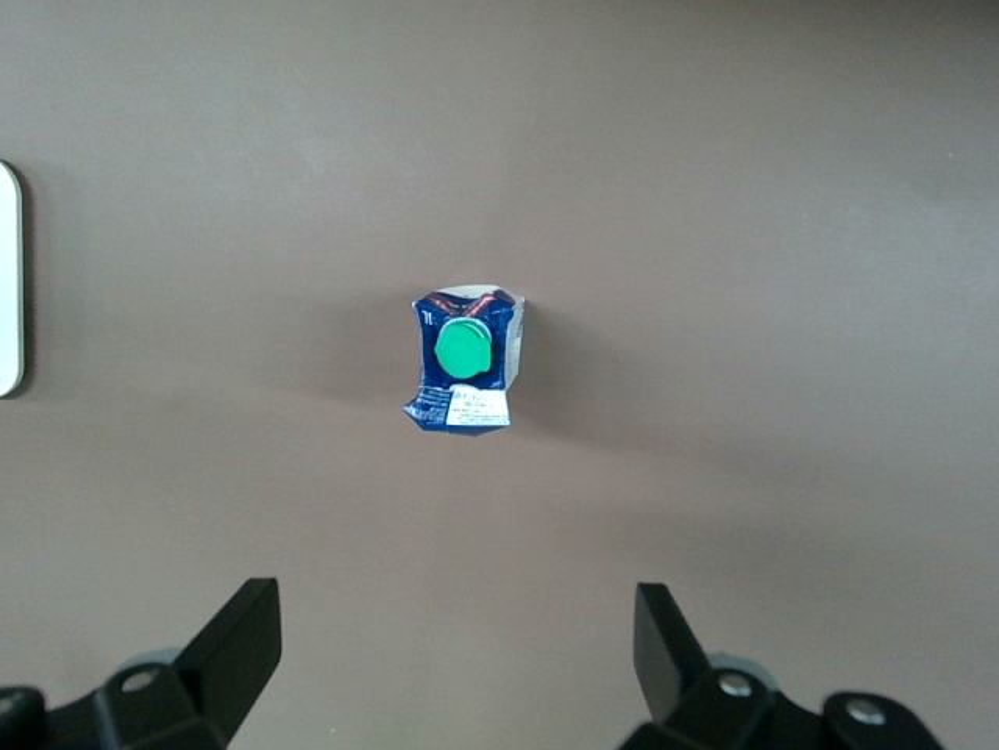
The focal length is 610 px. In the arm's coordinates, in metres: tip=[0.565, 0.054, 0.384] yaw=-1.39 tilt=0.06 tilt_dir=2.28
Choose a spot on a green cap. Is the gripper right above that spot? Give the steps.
Green cap: at (462, 347)
Where the gripper would land: (510, 381)
Error right in the picture ~ -0.019 m
Error up in the picture ~ 0.050 m
Picture right, in the arm's axes = (cos(yaw), sin(yaw)) = (cos(-1.39), sin(-1.39)) = (0.180, -0.984)
Picture up, in the arm's axes = (-sin(yaw), cos(yaw)) = (0.984, 0.180)
Move = error right * picture right + error up * picture up = -0.019 * (0.180, -0.984) + 0.050 * (0.984, 0.180) = (0.046, 0.028) m
New position = tip + move = (0.565, 0.054) + (0.046, 0.028) = (0.611, 0.082) m
Length of the move = sqrt(0.046**2 + 0.028**2) = 0.054 m
Lined up (within 0.02 m)? 0.054 >= 0.02, so no
